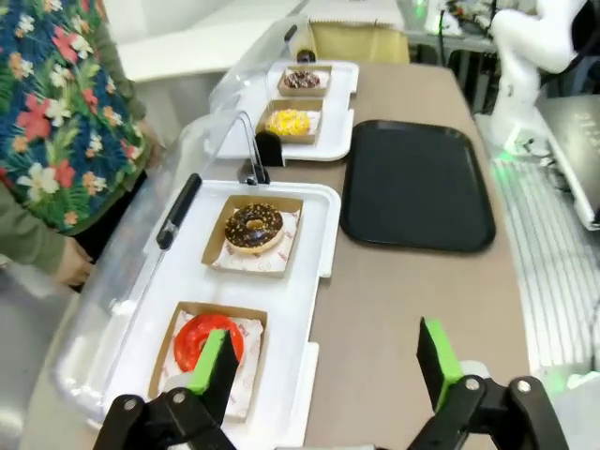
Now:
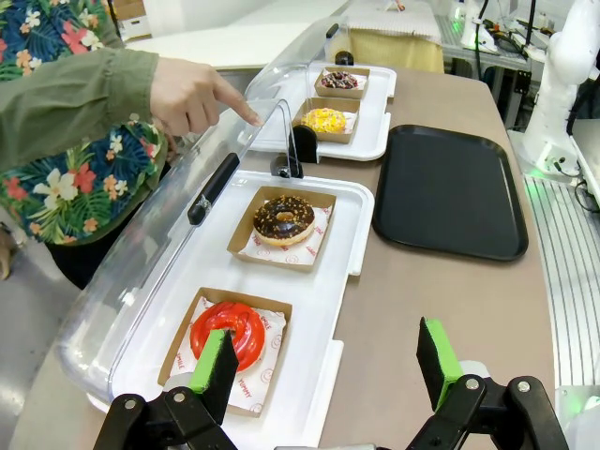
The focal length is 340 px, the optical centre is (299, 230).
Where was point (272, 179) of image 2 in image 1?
[240, 187]
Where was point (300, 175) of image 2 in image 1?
[267, 181]
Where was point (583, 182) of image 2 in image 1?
[553, 161]
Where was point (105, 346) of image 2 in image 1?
[94, 372]
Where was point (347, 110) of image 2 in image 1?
[310, 109]
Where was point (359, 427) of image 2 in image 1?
[340, 423]
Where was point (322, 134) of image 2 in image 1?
[286, 137]
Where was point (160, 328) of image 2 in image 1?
[145, 344]
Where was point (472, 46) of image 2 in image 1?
[436, 31]
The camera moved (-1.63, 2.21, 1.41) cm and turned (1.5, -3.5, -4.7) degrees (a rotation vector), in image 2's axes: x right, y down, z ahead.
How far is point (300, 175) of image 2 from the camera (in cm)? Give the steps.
In image 1: (267, 181)
Lens distortion: small
With the camera's turn undone = (267, 181) rotated by (-1.5, 3.5, 4.7) degrees = (292, 189)
Shift in y = 189 - 175 = 14 px
Pixels from centre = 189 - 230 = -41 px
Depth = (focal length * move down - pixels from centre * move ahead) / shift = (340 * 2.21 - (-41) * 1.41) / 14 = (751.4 - (-57.81)) / 14 = 809.21 / 14 = 57.8 cm
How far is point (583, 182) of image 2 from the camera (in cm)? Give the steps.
In image 1: (553, 161)
Lens distortion: too large to triangulate
Depth: about 72.8 cm
